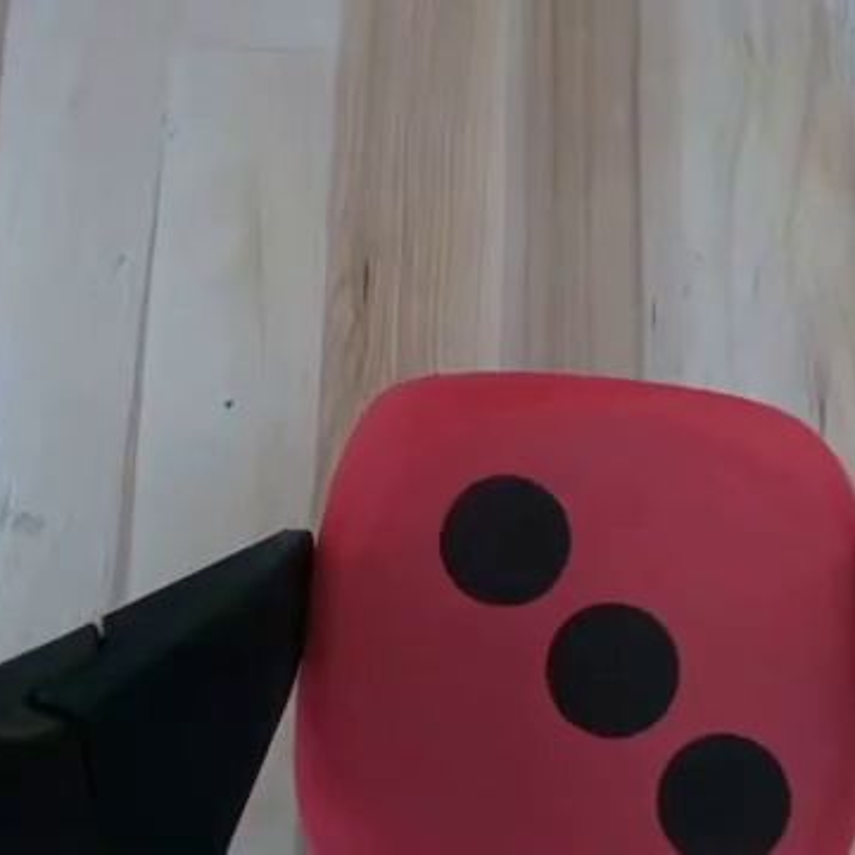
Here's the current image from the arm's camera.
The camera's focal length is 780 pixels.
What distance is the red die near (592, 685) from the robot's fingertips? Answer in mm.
17 millimetres.
